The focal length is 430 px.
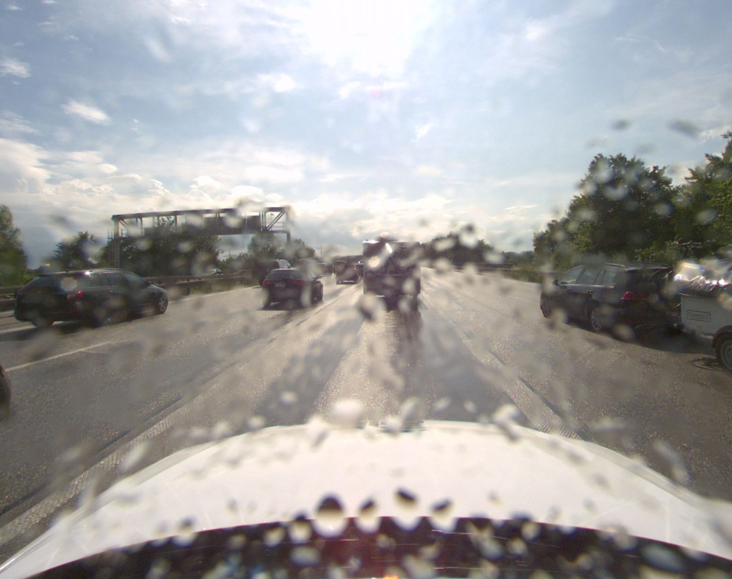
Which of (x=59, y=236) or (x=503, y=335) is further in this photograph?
(x=59, y=236)

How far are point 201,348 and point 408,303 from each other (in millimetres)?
8875

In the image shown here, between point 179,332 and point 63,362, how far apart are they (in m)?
2.80

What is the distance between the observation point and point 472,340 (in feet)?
26.6

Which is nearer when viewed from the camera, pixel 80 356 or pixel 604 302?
pixel 80 356

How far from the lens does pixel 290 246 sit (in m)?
48.7

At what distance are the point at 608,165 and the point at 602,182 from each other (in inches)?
87.9

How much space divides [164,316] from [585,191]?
27.2m

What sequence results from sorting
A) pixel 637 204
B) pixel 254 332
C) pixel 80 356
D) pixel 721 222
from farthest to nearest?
pixel 637 204 → pixel 721 222 → pixel 254 332 → pixel 80 356

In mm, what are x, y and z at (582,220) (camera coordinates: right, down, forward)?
(16448, -5184, 31319)

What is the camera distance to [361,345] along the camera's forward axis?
788cm

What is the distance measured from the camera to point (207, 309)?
15135mm

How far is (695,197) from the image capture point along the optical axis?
71.8 feet

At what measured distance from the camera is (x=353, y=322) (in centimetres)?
1095

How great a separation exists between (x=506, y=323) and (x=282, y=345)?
533cm

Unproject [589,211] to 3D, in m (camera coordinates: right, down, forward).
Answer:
(16.44, -5.70, 30.27)

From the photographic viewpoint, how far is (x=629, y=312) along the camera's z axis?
7.44 metres

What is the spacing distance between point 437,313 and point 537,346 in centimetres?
510

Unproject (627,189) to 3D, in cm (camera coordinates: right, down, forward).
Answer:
(1741, -656, 2718)

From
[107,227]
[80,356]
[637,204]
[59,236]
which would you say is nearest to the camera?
[80,356]

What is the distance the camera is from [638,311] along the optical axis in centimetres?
730

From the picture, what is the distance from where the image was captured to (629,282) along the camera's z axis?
7.44 metres
